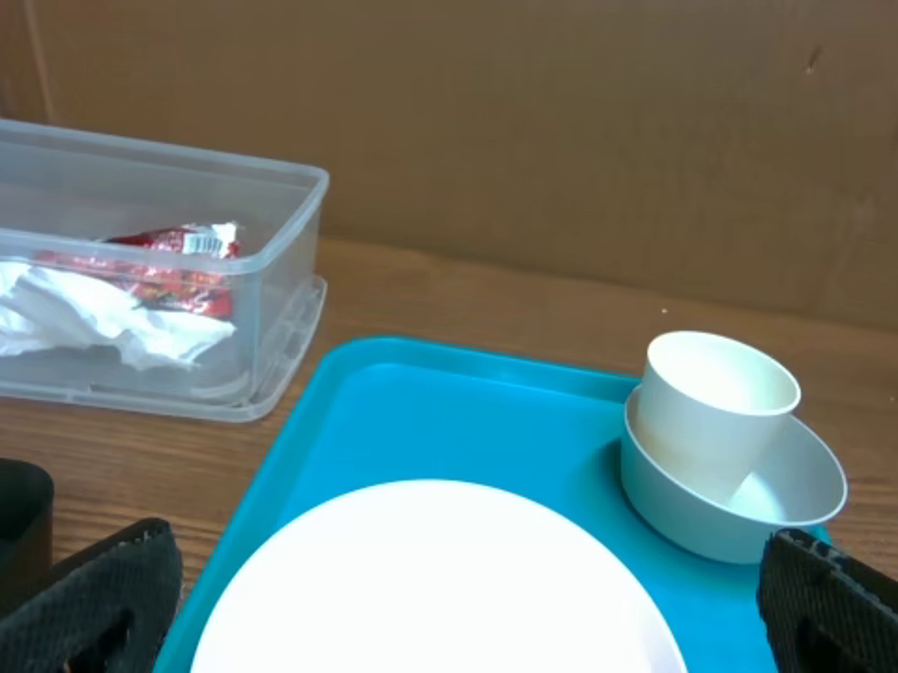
Prompt: With respect to the red snack wrapper at pixel (x=186, y=290), does a leftward slide of the gripper in the camera image move it away from it or toward it?
Response: Toward it.

Prompt: Which edge of the photo, right or left, is the red snack wrapper at pixel (x=186, y=290) nearer to?
Response: Left.

